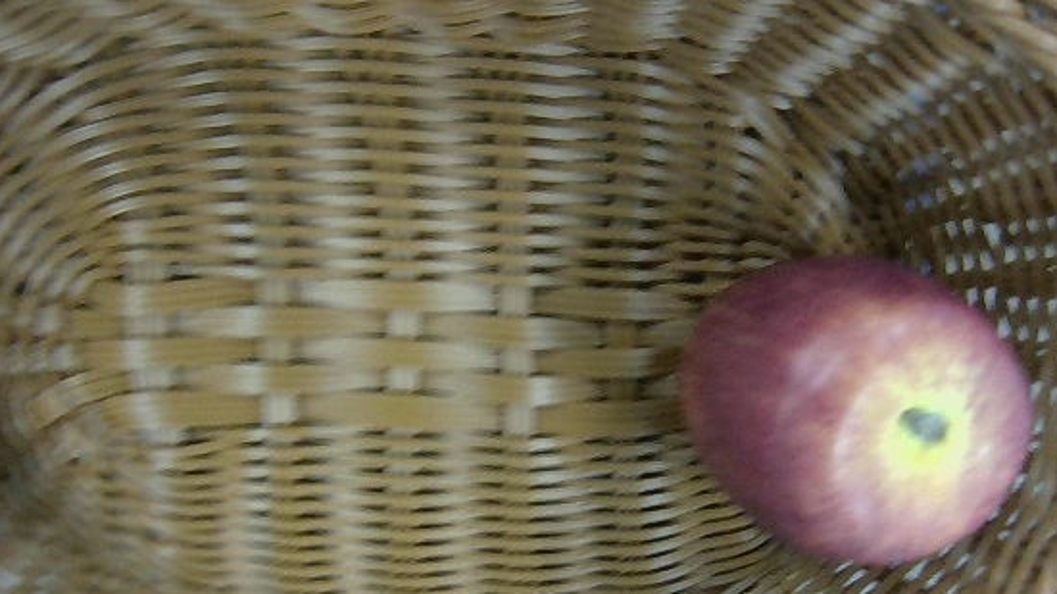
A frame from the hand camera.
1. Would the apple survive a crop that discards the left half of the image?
yes
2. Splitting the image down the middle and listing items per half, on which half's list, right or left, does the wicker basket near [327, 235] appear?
left
